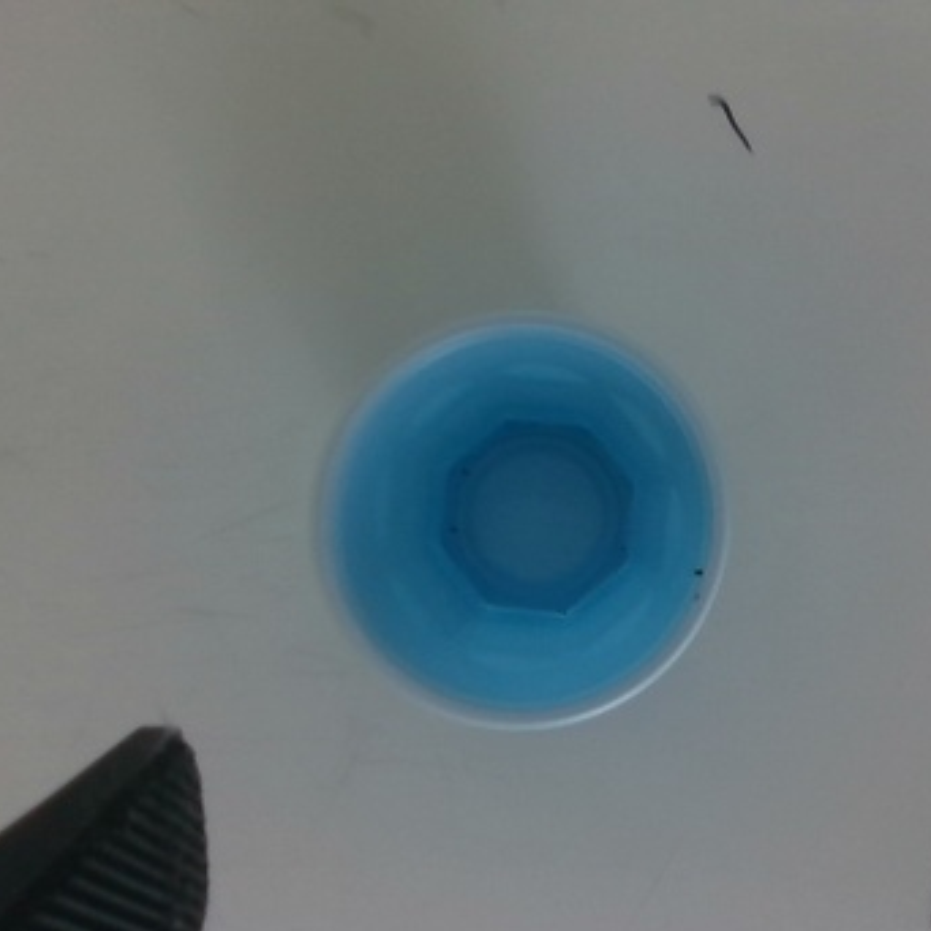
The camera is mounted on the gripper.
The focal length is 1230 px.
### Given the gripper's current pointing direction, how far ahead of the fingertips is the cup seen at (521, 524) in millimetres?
Roughly 178 mm

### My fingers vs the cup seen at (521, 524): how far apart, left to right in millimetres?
Left 4 mm

